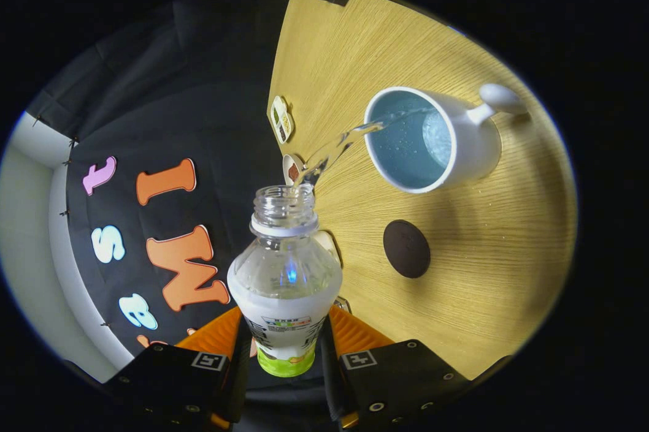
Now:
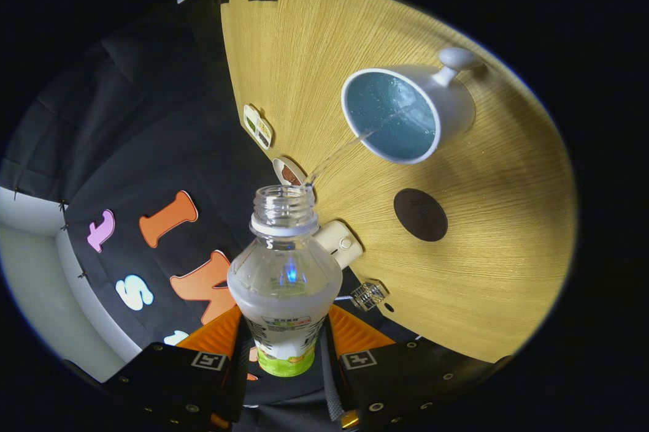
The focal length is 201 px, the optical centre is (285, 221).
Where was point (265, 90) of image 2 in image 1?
[300, 86]
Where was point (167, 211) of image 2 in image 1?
[168, 174]
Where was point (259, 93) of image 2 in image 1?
[294, 88]
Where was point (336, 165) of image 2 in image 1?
[342, 177]
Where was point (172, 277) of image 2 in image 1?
[150, 239]
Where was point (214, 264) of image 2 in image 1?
[194, 237]
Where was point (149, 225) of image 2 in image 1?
[145, 183]
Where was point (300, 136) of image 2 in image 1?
[318, 140]
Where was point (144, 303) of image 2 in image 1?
[113, 257]
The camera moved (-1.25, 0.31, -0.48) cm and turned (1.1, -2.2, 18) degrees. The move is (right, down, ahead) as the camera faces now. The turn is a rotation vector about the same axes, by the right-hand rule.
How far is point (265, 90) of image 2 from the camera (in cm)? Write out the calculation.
Same point in image 1: (300, 86)
Lens distortion: too large to triangulate
Estimated depth ≈ 43.1 cm
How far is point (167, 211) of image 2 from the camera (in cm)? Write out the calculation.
Same point in image 1: (168, 174)
Lens distortion: too large to triangulate
Estimated depth ≈ 80.7 cm
